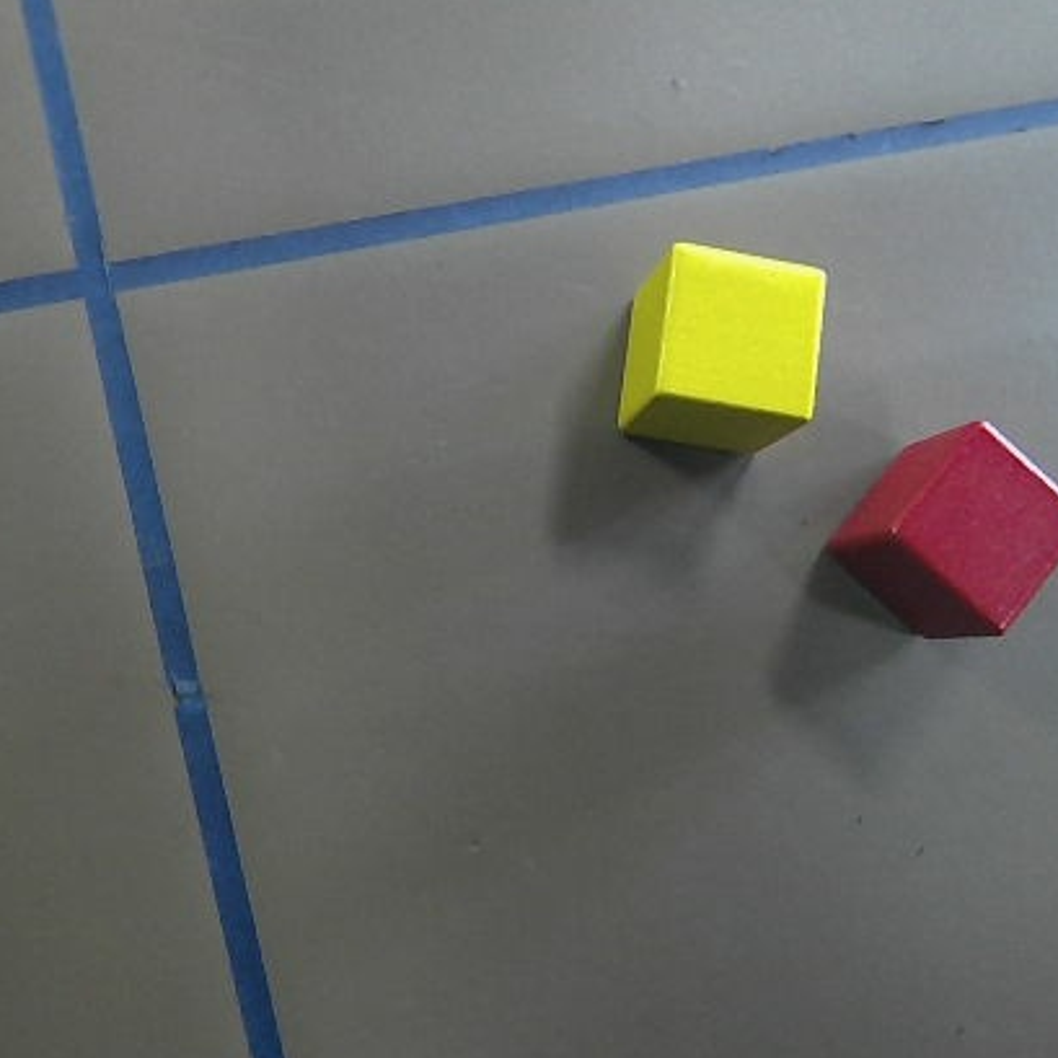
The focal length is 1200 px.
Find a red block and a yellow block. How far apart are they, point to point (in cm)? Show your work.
Red block: at (960, 531), depth ≈ 36.7 cm
Yellow block: at (725, 324), depth ≈ 36.3 cm
Offset in the image plane ≈ 9.5 cm
Depth offset = 36.7 - 36.3 = 0.4 cm
Distance = √(offset in the image plane² + depth offset²) = √(9.5² + 0.4²) = 9.5 cm
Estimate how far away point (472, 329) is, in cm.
40.1
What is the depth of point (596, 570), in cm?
39.9
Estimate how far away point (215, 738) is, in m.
0.375
